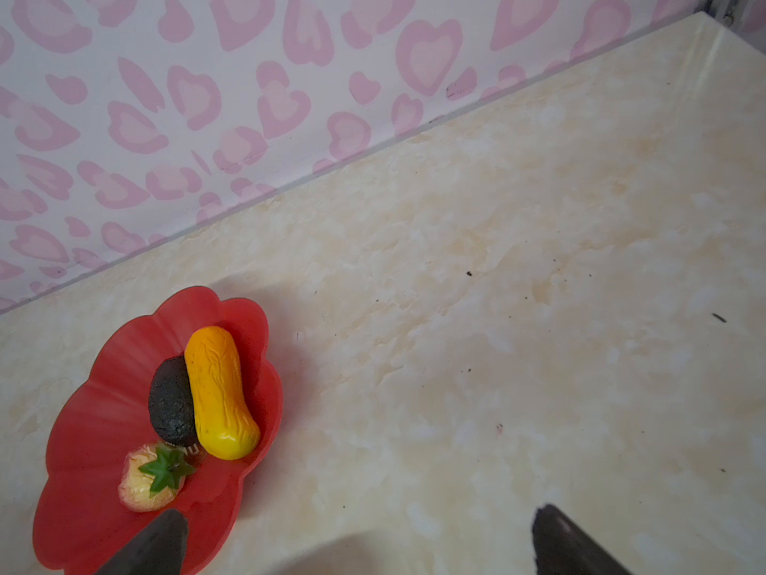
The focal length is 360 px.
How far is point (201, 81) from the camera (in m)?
0.40
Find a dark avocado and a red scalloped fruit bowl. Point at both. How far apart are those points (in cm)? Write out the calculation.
Dark avocado: pixel (171, 407), depth ≈ 31.4 cm
Red scalloped fruit bowl: pixel (86, 525), depth ≈ 31.2 cm
Offset in the image plane ≈ 12.1 cm
Depth offset = 31.4 - 31.2 = 0.2 cm
Distance = √(offset in the image plane² + depth offset²) = √(12.1² + 0.2²) = 12.1 cm
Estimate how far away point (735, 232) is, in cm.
25.9
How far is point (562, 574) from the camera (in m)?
0.08
